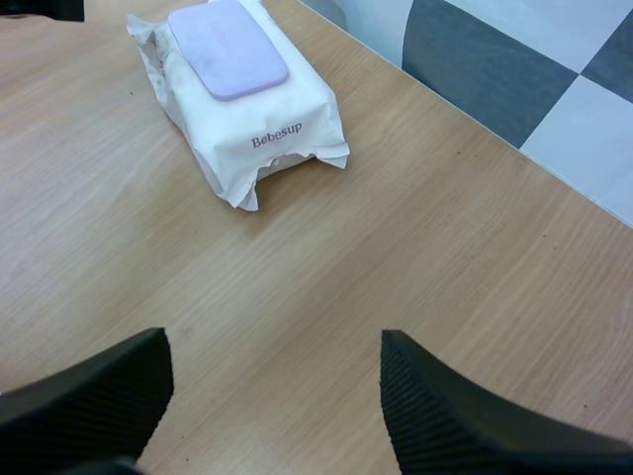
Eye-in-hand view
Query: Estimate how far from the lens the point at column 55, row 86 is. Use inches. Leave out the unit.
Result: 15.2
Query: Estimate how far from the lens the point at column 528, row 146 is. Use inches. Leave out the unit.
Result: 13.8
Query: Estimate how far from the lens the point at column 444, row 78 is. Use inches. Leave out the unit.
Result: 14.6
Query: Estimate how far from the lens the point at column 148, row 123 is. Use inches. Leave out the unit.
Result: 14.5
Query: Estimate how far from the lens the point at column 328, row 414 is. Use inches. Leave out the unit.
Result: 10.4
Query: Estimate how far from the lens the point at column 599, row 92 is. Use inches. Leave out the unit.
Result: 11.6
